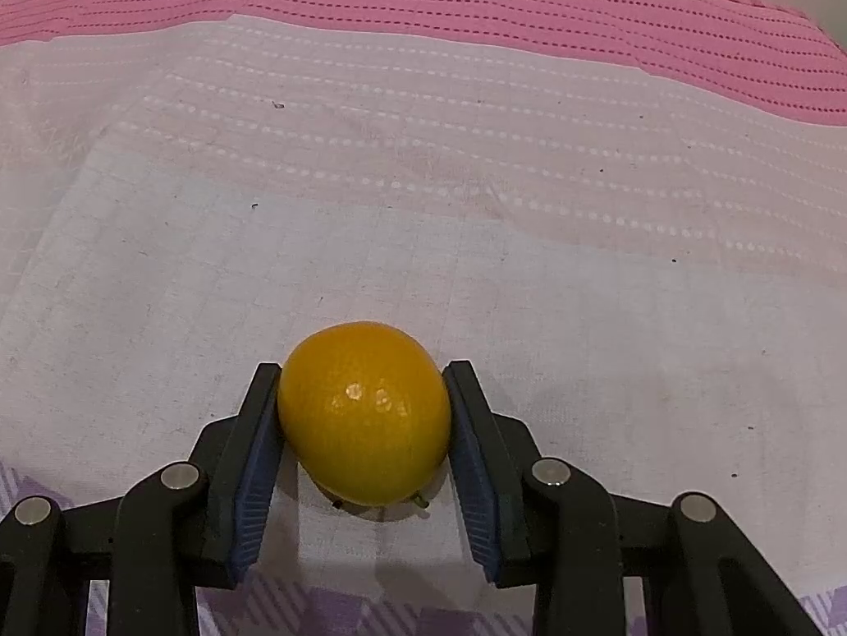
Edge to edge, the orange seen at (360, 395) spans 4cm.
